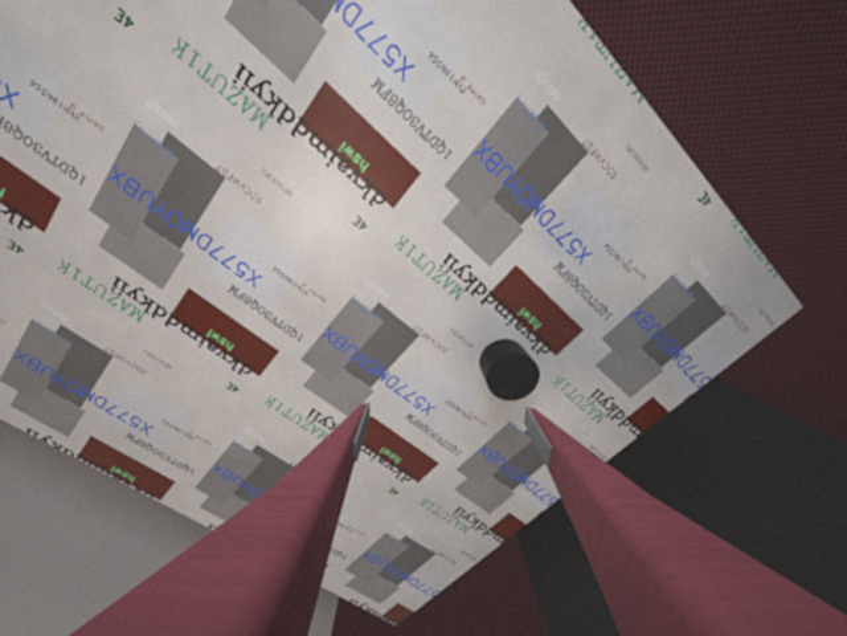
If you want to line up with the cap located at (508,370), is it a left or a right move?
right
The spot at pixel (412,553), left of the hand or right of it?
left
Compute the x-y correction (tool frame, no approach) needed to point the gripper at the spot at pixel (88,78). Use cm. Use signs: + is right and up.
(-22.5, 16.1)
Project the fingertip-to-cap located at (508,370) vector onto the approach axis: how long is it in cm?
10.9
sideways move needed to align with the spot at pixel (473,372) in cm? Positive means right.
3.3
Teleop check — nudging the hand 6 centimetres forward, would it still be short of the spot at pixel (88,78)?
yes
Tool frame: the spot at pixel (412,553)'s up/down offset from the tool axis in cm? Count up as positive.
-26.8
